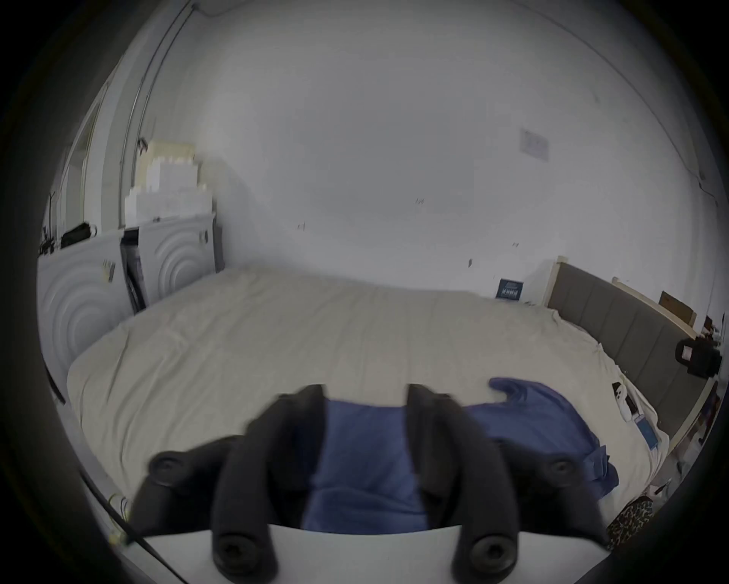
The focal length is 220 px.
I'd like the distance from the camera to the surface at (245,171). I need it in cm. Round it. Tell me briefly.
Looks like 110 cm.
In three-dimensional space, how far apart are the surface at (476,123) and the surface at (324,159), in cm? Round it. Tell me briefly.
Close to 88 cm.
What's the depth to the surface at (296,272), in cm? Round it. Tell me briefly.
It's roughly 120 cm from the lens.
what is distance of the surface at (202,235) to the camera
I need it in cm. Round it. Tell me briefly.
The surface at (202,235) sits about 104 cm away.
For this image, determine the depth of the surface at (248,142). I need it in cm. Round it. Tell me briefly.
About 102 cm from the camera.
Depth reading at the surface at (476,123), in cm? Round it. Tell me briefly.
84 cm from the camera.
